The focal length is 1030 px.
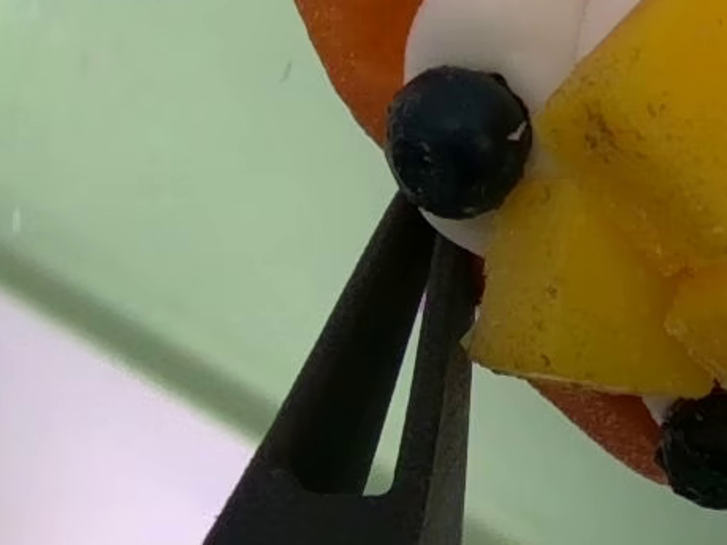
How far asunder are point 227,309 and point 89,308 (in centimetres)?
4.0

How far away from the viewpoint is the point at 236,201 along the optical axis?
28.5 cm

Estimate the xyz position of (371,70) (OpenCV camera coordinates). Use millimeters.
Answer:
(1, -23, 120)

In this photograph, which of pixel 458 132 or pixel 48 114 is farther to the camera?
pixel 48 114

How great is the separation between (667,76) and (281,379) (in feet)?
0.709

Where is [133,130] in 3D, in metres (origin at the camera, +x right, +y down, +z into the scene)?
(-0.059, -0.038, 0.293)

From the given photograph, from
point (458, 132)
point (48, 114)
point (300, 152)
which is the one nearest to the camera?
point (458, 132)

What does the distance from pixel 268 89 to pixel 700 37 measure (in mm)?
206

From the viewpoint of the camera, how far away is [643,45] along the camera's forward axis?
8.0 cm

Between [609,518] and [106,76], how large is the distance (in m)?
0.176

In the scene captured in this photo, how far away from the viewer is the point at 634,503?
256 millimetres

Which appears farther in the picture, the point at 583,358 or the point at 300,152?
the point at 300,152

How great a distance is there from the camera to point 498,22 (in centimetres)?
9.7

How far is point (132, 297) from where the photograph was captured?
0.300m

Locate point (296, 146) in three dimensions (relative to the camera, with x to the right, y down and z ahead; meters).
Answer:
(-0.016, -0.033, 0.277)

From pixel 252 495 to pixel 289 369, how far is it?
196 mm

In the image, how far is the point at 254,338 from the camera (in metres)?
0.288

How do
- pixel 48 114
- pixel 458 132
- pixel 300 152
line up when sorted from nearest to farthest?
1. pixel 458 132
2. pixel 300 152
3. pixel 48 114

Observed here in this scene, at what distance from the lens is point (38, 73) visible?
0.987 feet

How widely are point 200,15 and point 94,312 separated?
86 mm

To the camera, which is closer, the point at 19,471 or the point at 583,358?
the point at 583,358

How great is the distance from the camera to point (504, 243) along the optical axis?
0.320 feet

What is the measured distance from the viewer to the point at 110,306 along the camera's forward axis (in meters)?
0.303
